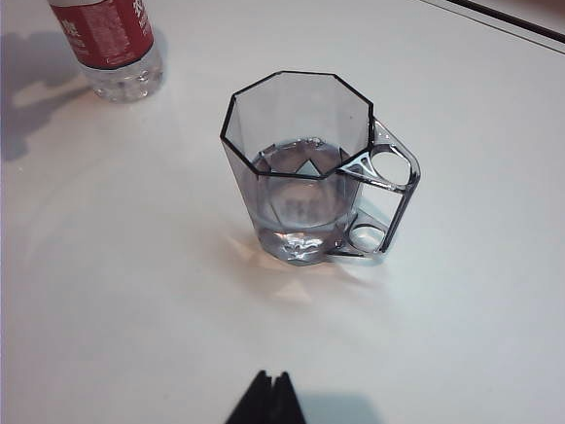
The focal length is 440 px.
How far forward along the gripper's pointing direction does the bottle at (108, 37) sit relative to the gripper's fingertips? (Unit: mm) 283
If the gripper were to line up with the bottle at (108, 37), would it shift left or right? left
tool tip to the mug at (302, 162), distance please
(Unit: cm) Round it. 19
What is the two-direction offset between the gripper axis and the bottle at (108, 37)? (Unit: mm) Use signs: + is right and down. (-150, -25)
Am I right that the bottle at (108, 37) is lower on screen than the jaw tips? no
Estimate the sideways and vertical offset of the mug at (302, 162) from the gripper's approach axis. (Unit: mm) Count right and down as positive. (-4, 31)
